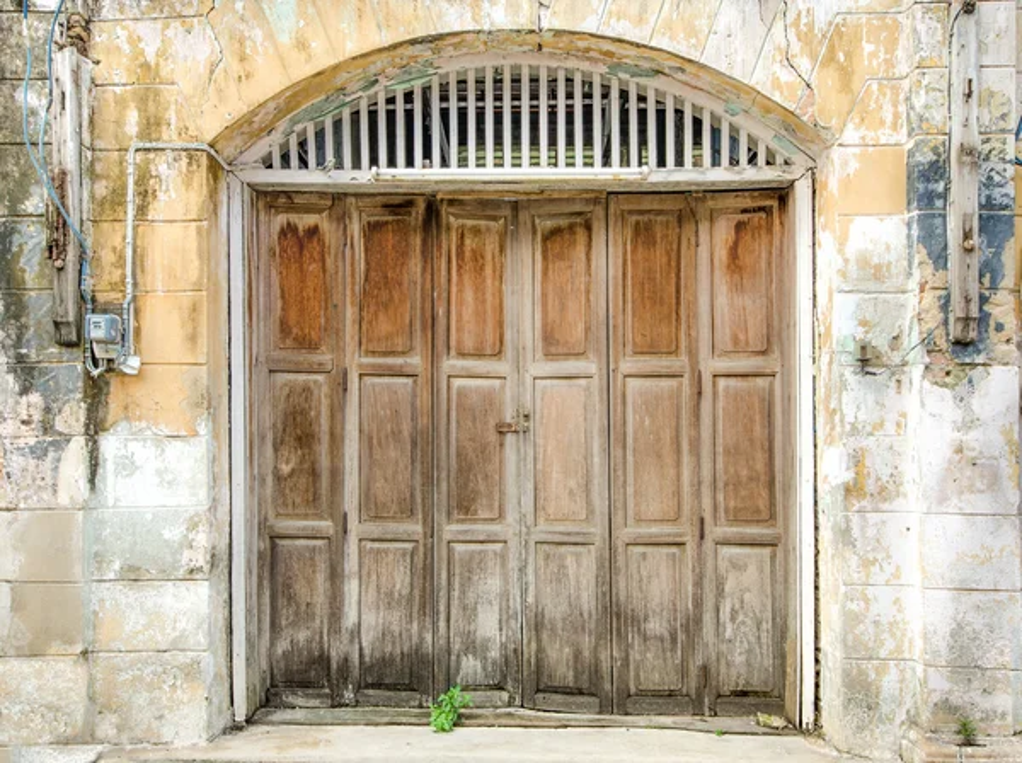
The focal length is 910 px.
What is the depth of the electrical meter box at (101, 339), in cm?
393.8
